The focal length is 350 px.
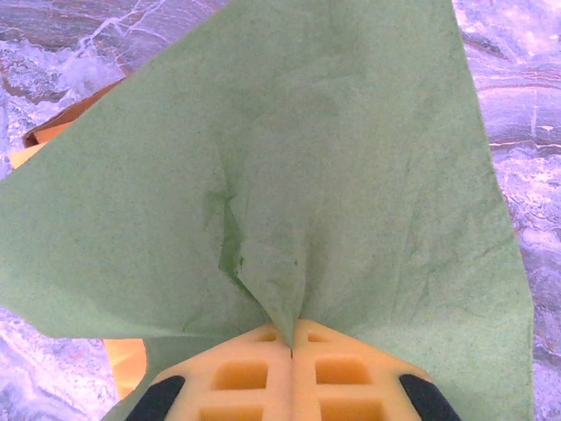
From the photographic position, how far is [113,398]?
0.23 meters

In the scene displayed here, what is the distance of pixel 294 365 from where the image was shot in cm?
6.6

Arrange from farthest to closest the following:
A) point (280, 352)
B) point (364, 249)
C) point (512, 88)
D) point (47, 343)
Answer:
point (512, 88) → point (47, 343) → point (364, 249) → point (280, 352)

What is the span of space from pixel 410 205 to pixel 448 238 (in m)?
0.02

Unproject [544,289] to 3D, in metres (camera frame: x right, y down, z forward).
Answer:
(0.198, 0.060, 0.259)

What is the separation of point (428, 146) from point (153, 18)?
225 millimetres

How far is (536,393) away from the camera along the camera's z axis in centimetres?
25.5

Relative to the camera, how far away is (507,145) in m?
0.26

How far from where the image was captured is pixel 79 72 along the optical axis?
0.24m

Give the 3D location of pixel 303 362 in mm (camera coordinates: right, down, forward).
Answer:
(4, 30, 67)

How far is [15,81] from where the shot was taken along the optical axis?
0.24 meters

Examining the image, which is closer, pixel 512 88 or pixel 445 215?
pixel 445 215

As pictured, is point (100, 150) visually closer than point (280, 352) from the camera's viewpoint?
No

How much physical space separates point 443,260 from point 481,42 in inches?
9.00

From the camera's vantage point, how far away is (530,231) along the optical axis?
0.855 feet

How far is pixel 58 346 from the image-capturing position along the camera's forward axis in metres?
0.23
